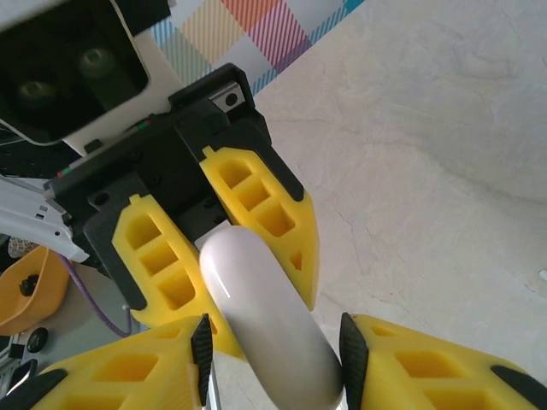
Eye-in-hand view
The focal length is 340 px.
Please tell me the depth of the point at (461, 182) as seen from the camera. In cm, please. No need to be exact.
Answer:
Its depth is about 34 centimeters.
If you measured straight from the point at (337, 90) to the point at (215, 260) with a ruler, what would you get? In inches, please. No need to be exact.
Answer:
About 19 inches.
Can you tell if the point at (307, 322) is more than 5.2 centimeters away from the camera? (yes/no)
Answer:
yes
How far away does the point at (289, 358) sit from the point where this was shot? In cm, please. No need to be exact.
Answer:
Its depth is about 8 centimeters.
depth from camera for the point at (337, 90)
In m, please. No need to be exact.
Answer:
About 0.51 meters.
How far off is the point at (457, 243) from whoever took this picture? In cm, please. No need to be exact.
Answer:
Depth: 32 centimeters.
